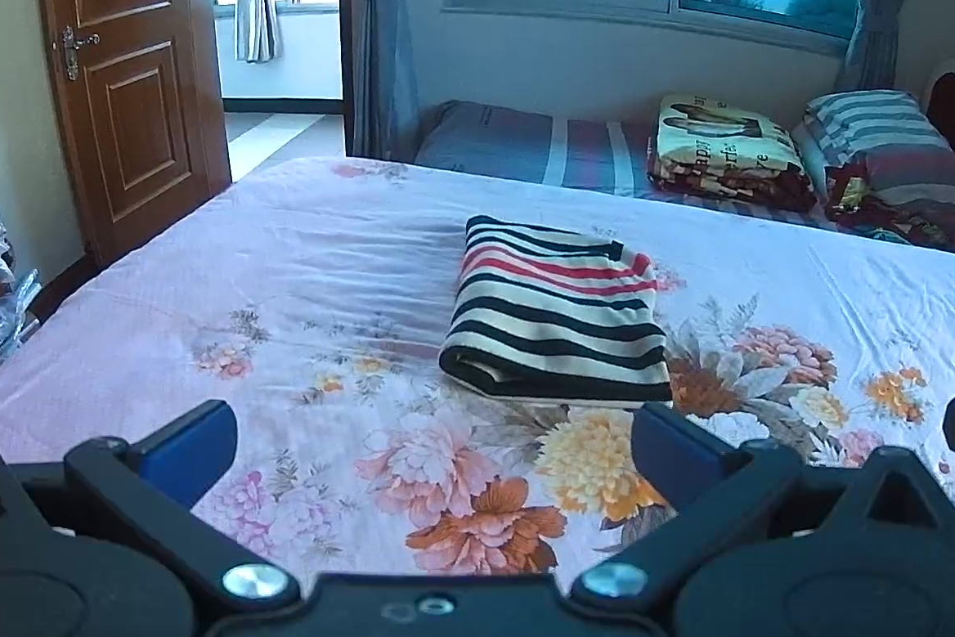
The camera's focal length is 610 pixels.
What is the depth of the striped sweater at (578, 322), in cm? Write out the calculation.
True span ≈ 18.6 cm
Endpoints: (457, 300), (665, 338)
Span in the image = √((665 - 457)² + (338 - 300)²) = 211 px
Depth = focal length × true span / span in the image = 610 × 18.6 / 211 = 53.8 cm
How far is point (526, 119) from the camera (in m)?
2.17
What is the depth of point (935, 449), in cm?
42.8
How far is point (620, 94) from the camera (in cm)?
214.8
